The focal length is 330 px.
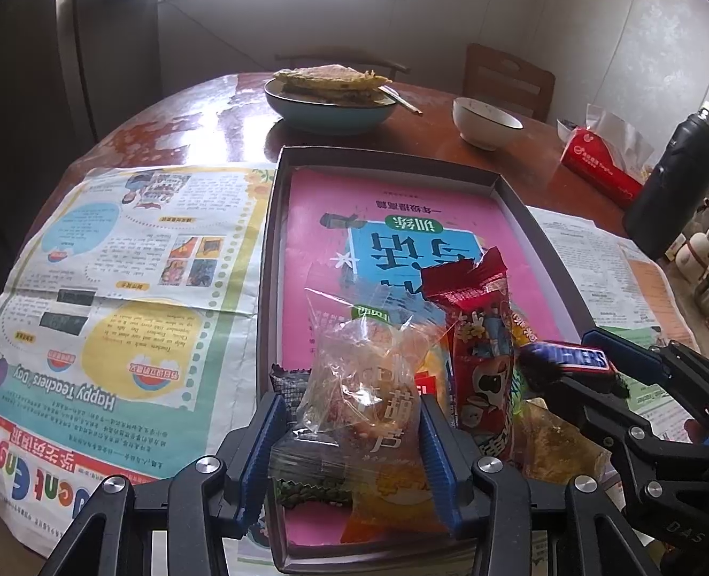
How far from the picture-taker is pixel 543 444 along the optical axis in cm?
12.5

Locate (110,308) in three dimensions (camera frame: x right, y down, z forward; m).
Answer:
(-0.177, 0.011, 0.192)

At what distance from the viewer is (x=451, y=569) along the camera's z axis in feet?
0.40

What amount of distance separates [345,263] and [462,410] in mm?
145

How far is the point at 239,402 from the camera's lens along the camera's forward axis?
17.0 cm

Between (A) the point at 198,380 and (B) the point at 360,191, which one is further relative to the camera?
(B) the point at 360,191

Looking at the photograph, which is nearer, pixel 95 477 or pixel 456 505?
pixel 456 505

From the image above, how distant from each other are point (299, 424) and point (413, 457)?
41mm

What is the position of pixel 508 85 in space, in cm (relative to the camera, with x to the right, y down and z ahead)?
(60.6, -82.1, 103.3)

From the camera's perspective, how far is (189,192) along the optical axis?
28.4 centimetres

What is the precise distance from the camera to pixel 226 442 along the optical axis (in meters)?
0.08

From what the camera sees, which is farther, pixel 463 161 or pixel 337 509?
pixel 463 161

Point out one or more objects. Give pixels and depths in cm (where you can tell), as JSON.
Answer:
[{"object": "orange packet", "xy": [395, 501], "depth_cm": 10.1}, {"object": "tall red packet", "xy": [481, 356], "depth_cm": 10.7}, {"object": "dark green wrapper", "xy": [310, 491]}, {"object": "shallow grey tray", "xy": [529, 223], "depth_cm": 27.7}]

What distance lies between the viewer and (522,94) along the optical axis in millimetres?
1053

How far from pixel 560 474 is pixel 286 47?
1.39 meters

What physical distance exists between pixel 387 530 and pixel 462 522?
60 millimetres

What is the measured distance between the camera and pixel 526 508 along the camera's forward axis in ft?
0.18

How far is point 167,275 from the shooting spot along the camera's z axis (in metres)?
0.22
